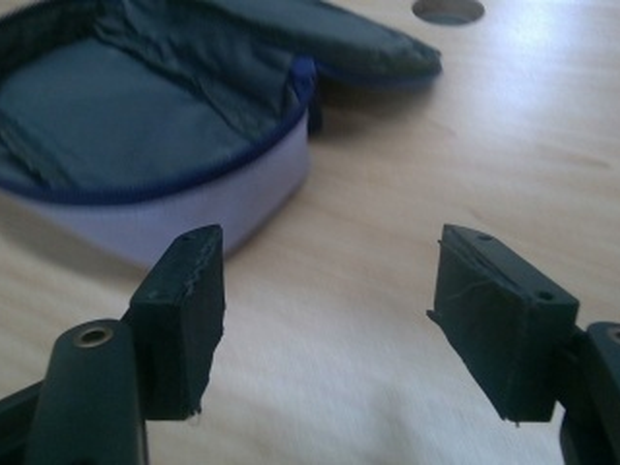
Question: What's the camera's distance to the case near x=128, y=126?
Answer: 222mm.

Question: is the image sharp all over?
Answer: No, the whole image is rather soft and the background is blurry.

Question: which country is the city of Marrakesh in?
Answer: Marrakesh is in Morocco.

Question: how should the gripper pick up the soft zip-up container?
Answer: Pinch its side wall gently with one finger inside and one outside, since the fabric can flex.

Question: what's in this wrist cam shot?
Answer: An open, empty-looking soft case with a dark lining and pale lavender side sits on a light wood-look table, with the gripper's two dark fingers spread apart in the foreground.

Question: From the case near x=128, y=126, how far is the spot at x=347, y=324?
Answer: That's roughly 156mm.

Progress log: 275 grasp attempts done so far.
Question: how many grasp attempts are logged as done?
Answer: 275 grasp attempts

